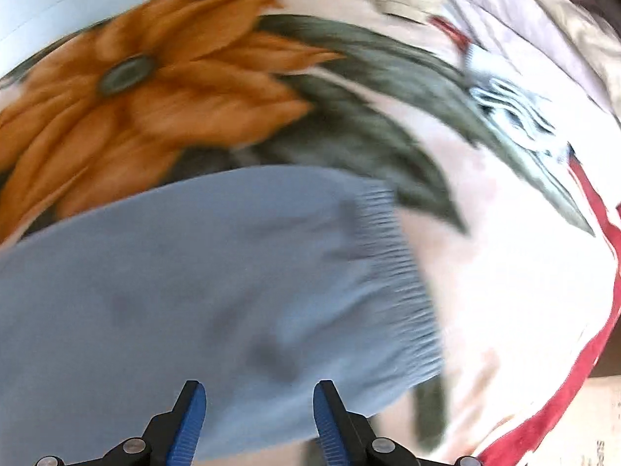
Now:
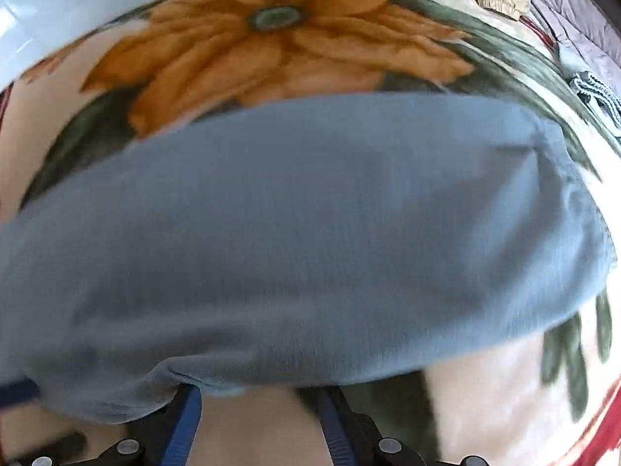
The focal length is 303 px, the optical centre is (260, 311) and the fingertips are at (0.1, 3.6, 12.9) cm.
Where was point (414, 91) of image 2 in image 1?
[200, 174]
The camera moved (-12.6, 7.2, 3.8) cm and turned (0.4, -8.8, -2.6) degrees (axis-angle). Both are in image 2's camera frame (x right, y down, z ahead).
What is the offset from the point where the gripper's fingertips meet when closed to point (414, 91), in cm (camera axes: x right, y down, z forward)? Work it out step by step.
Same point in image 1: (200, 174)
Lens distortion: too large to triangulate
Depth by eye ≈ 16.5 cm
Right of the camera ≈ 11.9 cm
Down from the camera ≈ -16.9 cm
From the fingertips = (right, down, depth) - fingertips = (11.9, -16.9, 16.5) - (0.1, 3.6, 12.9) = (11.8, -20.5, 3.6) cm
Between the fingers? no
